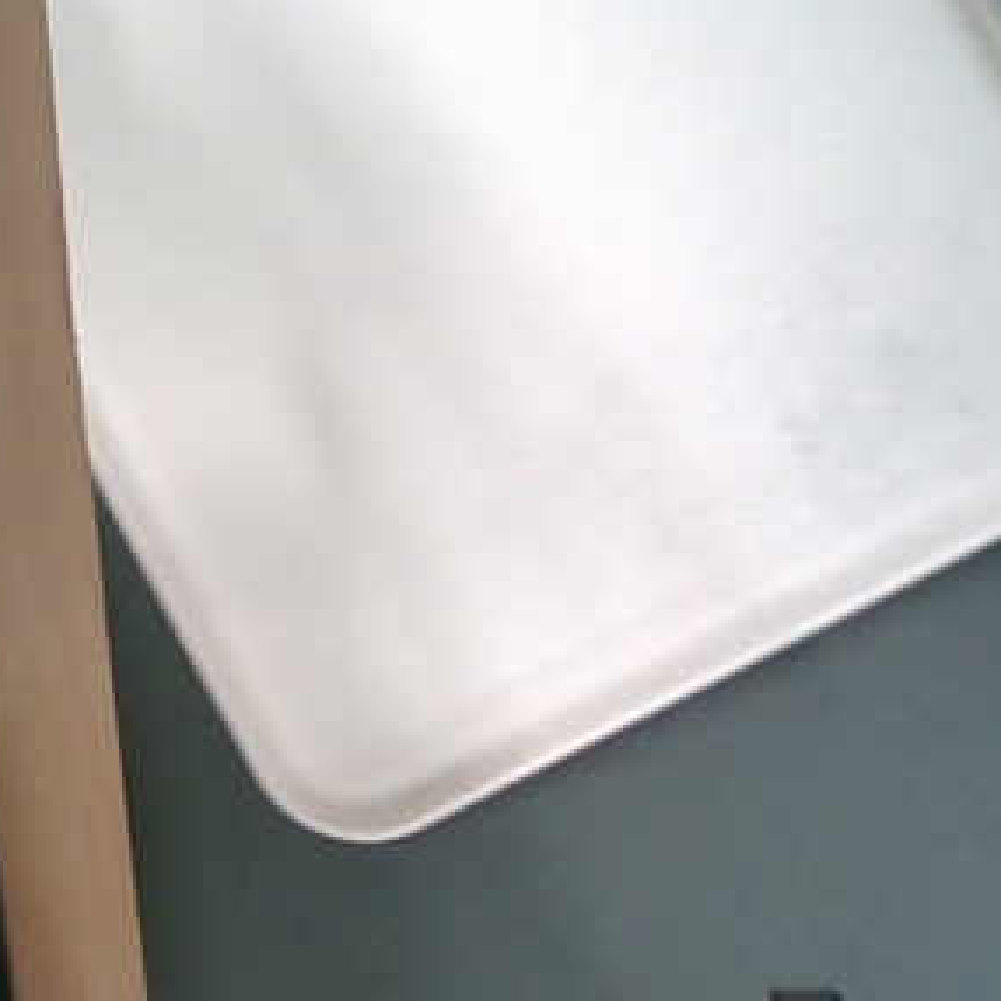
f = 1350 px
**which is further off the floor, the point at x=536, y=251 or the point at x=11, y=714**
It's the point at x=11, y=714.

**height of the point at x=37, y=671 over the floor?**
Its height is 19.5 cm.

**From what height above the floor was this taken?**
It's 36.8 cm up.

